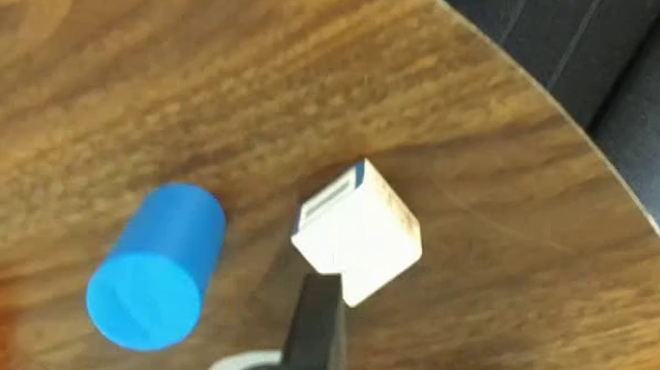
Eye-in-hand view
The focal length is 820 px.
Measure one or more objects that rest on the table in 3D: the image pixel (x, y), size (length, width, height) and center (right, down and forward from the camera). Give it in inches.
blue cylinder: [147, 295], [1.2, 1.1, 2.4], [-1.9, 0.8, 9.9] in

